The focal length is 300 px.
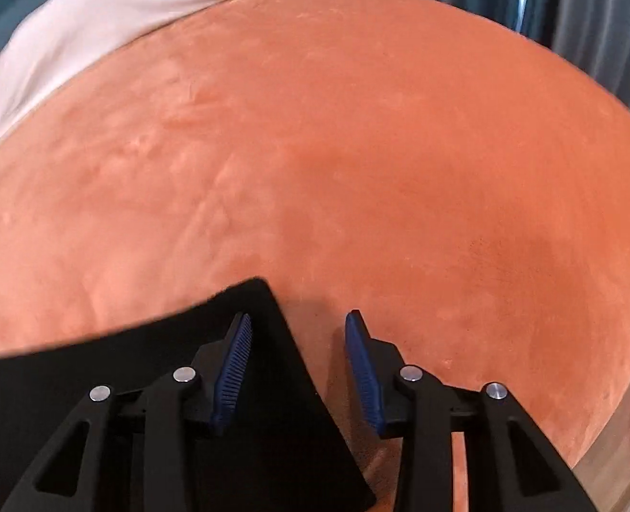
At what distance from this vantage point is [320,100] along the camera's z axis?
21.3cm

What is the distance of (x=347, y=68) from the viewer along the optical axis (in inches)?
9.45

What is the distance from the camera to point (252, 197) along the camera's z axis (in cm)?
17.0

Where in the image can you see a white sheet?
(107, 16)

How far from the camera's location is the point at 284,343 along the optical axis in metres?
0.128

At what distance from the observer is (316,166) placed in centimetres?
17.3

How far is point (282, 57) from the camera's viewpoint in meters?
0.276

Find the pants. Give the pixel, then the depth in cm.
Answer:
[95, 363], 12.6 cm

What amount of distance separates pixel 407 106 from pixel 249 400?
220 millimetres

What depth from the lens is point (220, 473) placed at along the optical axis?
97mm

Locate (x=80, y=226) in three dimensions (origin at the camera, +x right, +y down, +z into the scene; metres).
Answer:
(-0.194, -0.022, 0.186)

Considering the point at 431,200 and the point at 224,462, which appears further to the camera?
the point at 431,200

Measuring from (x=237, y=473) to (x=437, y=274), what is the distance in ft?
0.423

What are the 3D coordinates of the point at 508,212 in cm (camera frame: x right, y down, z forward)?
(11.6, -2.4, 14.6)

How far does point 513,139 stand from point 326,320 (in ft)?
0.646

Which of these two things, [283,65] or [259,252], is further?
[283,65]

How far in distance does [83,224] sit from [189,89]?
192mm

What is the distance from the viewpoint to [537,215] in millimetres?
144

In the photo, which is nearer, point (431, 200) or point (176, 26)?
point (431, 200)
